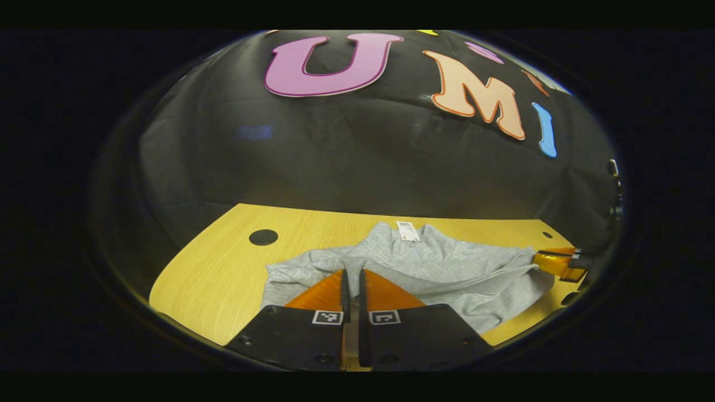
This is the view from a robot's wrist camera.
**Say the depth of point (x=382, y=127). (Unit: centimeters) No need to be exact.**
32 cm

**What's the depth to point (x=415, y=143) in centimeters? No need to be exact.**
34 cm

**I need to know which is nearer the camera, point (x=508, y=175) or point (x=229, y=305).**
point (x=229, y=305)

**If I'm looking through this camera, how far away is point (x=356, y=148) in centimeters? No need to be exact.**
34 cm

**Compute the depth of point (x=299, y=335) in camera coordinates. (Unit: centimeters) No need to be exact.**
5 cm

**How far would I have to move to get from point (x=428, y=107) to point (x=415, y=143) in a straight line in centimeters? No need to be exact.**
10 cm

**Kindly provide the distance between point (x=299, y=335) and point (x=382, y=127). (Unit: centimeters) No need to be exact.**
36 cm

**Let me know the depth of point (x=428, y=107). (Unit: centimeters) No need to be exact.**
30 cm

